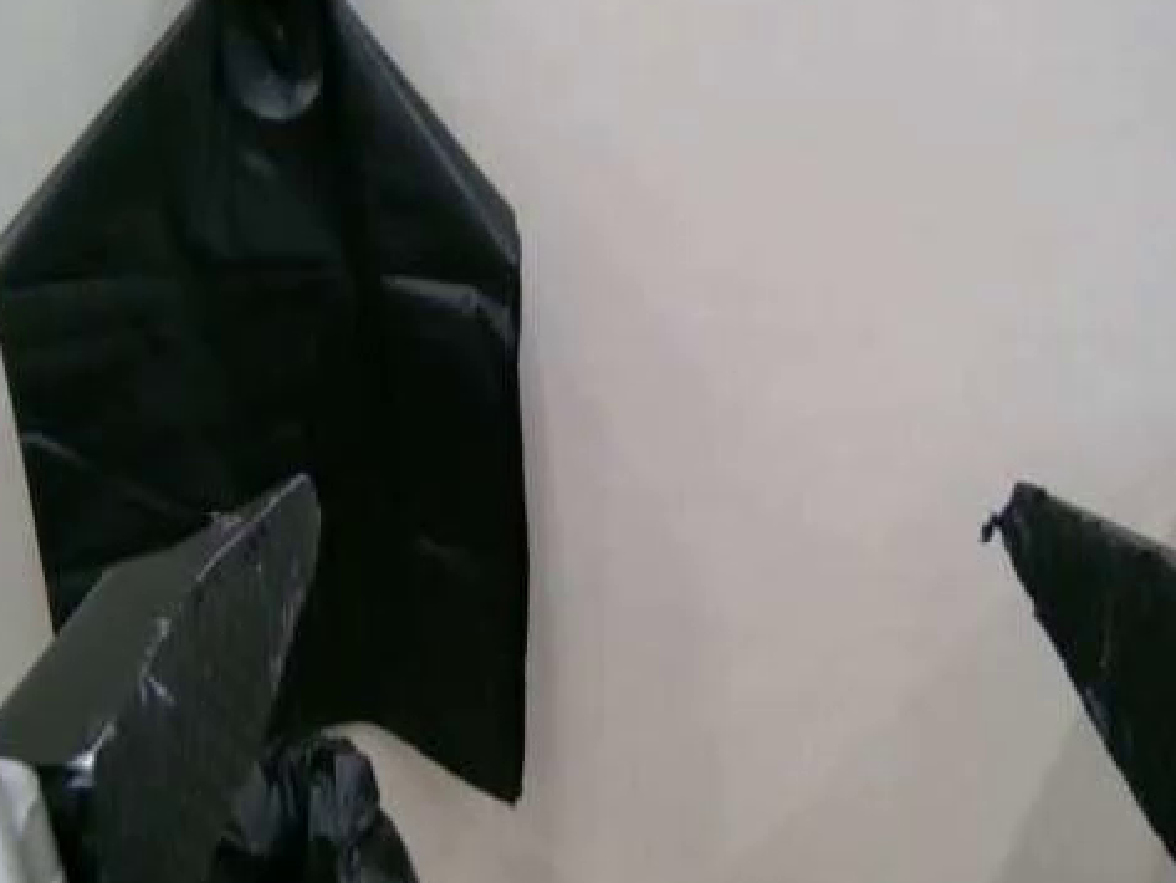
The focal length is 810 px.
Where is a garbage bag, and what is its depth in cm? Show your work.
Position in the image: (257, 284)
Edge pixels: (4, 348), (519, 338)
Size in the image = sqrt((519 - 4)^2 + (348 - 338)^2) = 515 px
Real size: about 27.2 cm
Depth = focal length * real size / size in the image = 810 * 27.2 / 515 = 42.8 cm
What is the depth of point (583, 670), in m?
0.533
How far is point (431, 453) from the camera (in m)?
0.458
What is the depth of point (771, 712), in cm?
53.9
